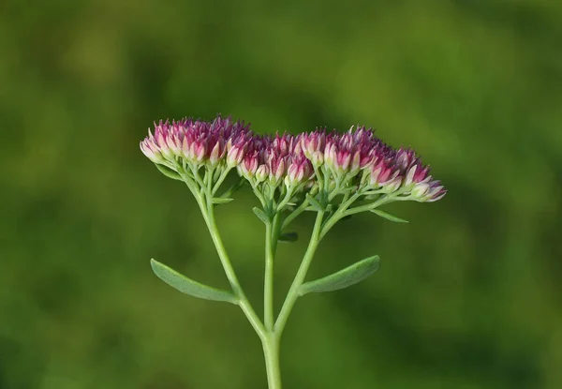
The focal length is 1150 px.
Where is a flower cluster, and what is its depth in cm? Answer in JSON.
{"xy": [295, 158], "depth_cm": 39.8}
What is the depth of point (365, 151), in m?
0.393
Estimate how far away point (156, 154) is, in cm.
41.1
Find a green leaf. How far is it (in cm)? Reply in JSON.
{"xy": [190, 284], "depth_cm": 38.8}
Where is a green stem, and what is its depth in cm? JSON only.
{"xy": [228, 266], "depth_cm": 38.5}
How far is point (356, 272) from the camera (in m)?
0.379
